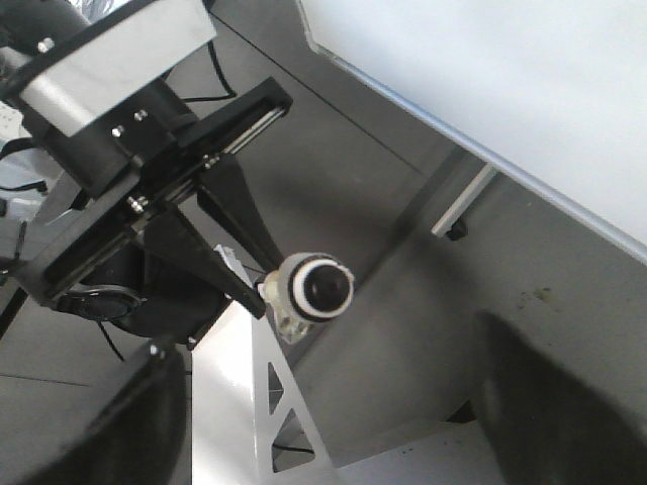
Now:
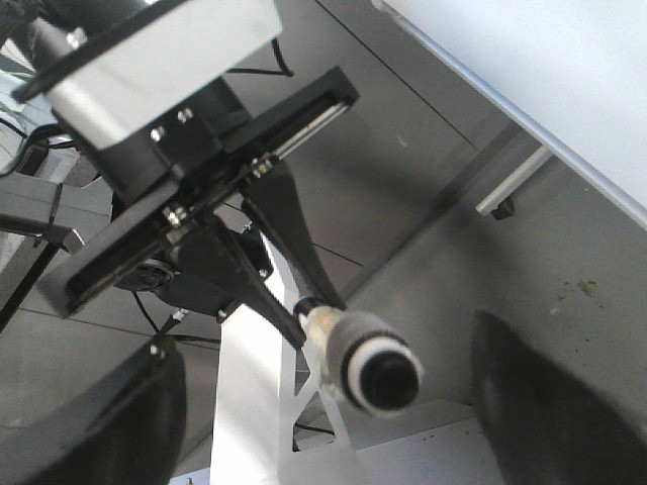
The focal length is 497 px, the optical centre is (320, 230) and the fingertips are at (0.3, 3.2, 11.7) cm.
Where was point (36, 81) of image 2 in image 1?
[14, 78]
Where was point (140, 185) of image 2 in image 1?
[105, 178]
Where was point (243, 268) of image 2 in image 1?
[203, 247]
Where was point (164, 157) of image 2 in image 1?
[125, 149]
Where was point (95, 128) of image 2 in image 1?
[65, 116]
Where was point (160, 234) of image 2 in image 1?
[126, 227]
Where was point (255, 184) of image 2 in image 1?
[207, 173]
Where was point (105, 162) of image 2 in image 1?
[72, 159]
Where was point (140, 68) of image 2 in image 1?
[101, 64]
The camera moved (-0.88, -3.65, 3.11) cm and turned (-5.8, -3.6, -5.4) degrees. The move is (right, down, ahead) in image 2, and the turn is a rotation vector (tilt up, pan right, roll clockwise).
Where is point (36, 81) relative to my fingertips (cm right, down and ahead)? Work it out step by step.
In image 1: (14, 78)
Lens distortion: small
Without the rotation = (14, 78) rotated by (5.8, 3.6, 5.4) degrees = (62, 0)
Parallax in y = 0 − 81 = -81 px
Pixels from centre = 0 − 230 = -230 px
Depth = (focal length × move down − pixels from centre × move ahead) ÷ parallax = (497 × (-3.65) − (-230) × 3.11) ÷ (-81) = (-1814.05 − (-715.3)) ÷ (-81) = -1098.75 ÷ (-81) = 13.6 cm
Right of the camera = (x − centre x) × depth ÷ focal length = (36 − 320) × 13.6 ÷ 497 = -7.8 cm
Down from the camera = (y − centre y) × depth ÷ focal length = (81 − 230) × 13.6 ÷ 497 = -4.1 cm
Offset = (right, down, depth) − fingertips = (-7.8, -4.1, 13.6) − (0.3, 3.2, 11.7) = (-8.1, -7.3, 1.9) cm
Between the fingers? no
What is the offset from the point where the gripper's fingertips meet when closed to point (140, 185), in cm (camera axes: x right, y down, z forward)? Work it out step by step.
In image 1: (105, 178)
Lens distortion: small
Without the rotation = (105, 178) rotated by (5.8, 3.6, 5.4) degrees = (146, 110)
Parallax in y = 110 − 185 = -75 px
Pixels from centre = 110 − 230 = -120 px
Depth = (focal length × move down − pixels from centre × move ahead) ÷ parallax = (497 × (-3.65) − (-120) × 3.11) ÷ (-75) = (-1814.05 − (-373.2)) ÷ (-75) = -1440.85 ÷ (-75) = 19.2 cm
Right of the camera = (x − centre x) × depth ÷ focal length = (140 − 320) × 19.2 ÷ 497 = -7.0 cm
Down from the camera = (y − centre y) × depth ÷ focal length = (185 − 230) × 19.2 ÷ 497 = -1.7 cm
Offset = (right, down, depth) − fingertips = (-7.0, -1.7, 19.2) − (0.3, 3.2, 11.7) = (-7.3, -4.9, 7.5) cm
Between the fingers? no
